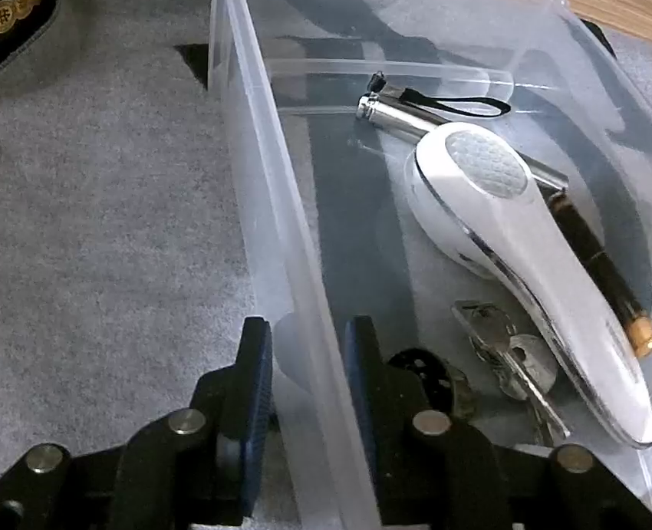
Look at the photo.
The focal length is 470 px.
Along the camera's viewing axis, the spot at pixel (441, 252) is 18.2 centimetres out.
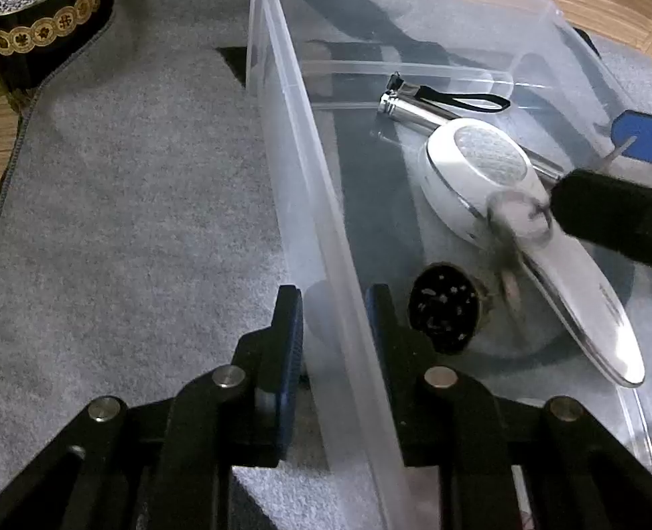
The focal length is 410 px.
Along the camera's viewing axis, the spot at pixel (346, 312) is 8.0 centimetres out.
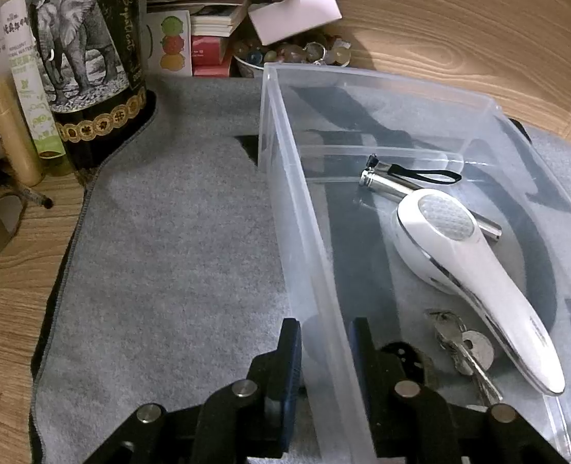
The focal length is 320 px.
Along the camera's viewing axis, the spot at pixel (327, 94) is 17.0 centimetres out.
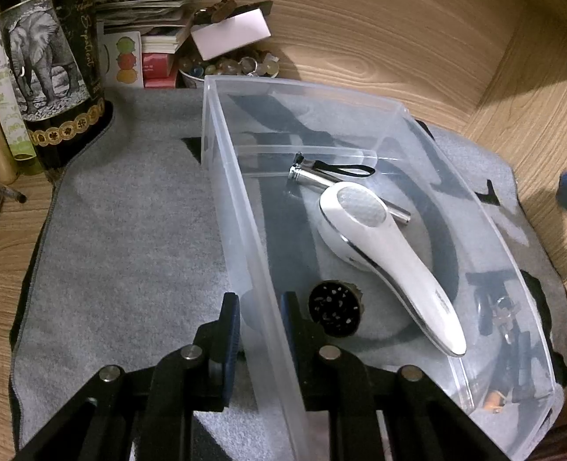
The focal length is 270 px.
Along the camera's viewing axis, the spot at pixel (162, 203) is 17.1 centimetres out.
